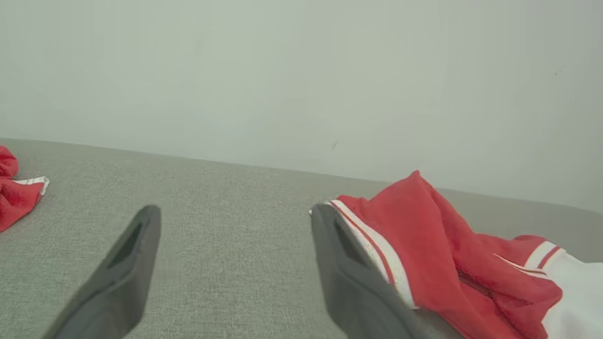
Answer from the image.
> What is the distance between the spot at pixel (233,61) and the spot at pixel (322,37), measured point to point, in inches? No need to be exact.
6 inches.
> Is the spot at pixel (233,61) nearer than 10 inches to the camera or not? Yes or no?
No.
> I'd like to know the distance between the spot at pixel (81,114) and the spot at pixel (74,203). In inches, please. No need to be exact.
15 inches.
